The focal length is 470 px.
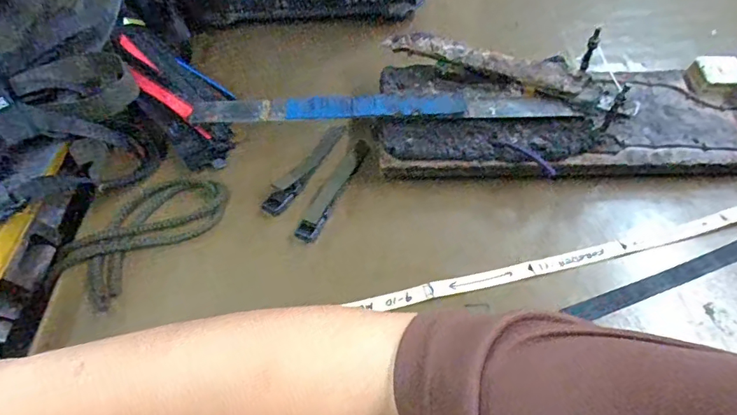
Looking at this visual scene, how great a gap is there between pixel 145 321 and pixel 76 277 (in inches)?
3.79

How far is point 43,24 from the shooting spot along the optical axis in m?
0.495

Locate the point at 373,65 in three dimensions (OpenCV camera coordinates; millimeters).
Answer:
(7, -221, 728)

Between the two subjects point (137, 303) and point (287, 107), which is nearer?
point (137, 303)

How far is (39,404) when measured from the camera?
0.732ft

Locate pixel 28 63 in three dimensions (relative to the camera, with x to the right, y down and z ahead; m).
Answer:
(-0.344, -0.146, 0.472)

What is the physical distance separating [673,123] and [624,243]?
0.519 ft

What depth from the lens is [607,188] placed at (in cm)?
48.1

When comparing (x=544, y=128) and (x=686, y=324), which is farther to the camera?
(x=544, y=128)

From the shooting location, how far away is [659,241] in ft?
1.506

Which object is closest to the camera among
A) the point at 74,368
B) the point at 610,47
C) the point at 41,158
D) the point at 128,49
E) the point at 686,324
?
the point at 74,368

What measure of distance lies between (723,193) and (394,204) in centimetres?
33.6

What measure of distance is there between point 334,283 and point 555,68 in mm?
324

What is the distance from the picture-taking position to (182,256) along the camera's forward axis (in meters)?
0.472

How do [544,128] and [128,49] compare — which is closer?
[544,128]

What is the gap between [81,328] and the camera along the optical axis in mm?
432

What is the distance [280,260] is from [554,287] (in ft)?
0.877

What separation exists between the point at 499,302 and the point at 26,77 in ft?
1.689

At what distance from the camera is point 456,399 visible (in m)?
0.179

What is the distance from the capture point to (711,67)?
1.735 feet

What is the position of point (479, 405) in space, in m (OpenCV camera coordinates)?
(0.042, 0.074, 0.175)

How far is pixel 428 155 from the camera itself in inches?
19.54

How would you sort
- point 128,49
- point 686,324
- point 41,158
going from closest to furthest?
1. point 686,324
2. point 41,158
3. point 128,49
